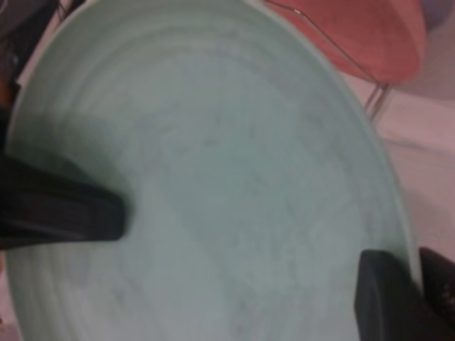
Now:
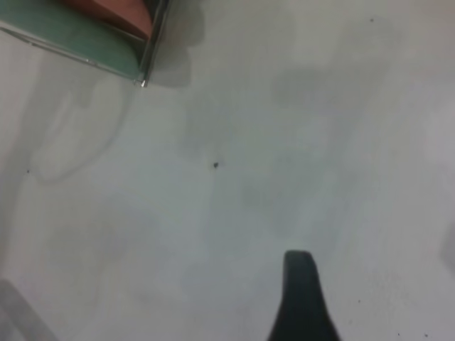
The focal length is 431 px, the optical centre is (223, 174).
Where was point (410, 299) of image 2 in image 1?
out of view
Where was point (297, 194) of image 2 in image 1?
out of view
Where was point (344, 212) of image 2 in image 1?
out of view
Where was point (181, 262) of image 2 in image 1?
out of view
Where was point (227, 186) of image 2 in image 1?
out of view
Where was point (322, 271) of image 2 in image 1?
out of view
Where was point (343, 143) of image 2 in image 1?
out of view
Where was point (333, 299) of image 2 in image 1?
out of view
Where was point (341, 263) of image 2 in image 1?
out of view
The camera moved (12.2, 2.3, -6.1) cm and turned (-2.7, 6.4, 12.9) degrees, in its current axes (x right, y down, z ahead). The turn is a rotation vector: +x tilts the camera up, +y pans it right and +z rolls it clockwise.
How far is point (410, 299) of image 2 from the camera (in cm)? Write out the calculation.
In image 1: out of view, so can't triangulate
Depth: about 24.5 cm
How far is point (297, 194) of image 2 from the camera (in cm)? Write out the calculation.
In image 1: out of view, so can't triangulate
Depth: about 29.3 cm
